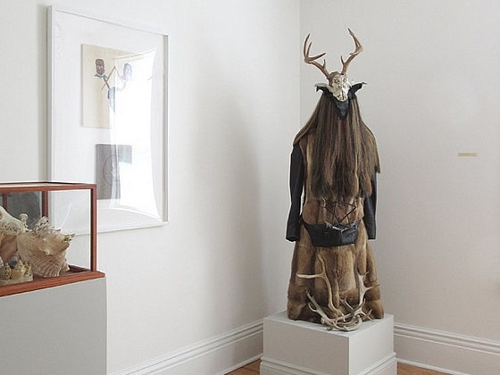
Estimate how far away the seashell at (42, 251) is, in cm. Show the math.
Edges: (45, 217), (45, 278)
Real size ≈ 18.5 cm
Size in pixels = 278 − 217 = 61 px
Focal length ≈ 600 px
Distance from the camera = focal length × real size / size in pixels = 600 × 18.5 / 61 = 182.0 cm
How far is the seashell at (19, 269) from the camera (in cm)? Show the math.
Edges: (19, 259), (15, 279)
Real size ≈ 6.1 cm
Size in pixels = √((19 − 15)² + (279 − 259)²) = 20 px
Distance from the camera = focal length × real size / size in pixels = 600 × 6.1 / 20 = 183.0 cm
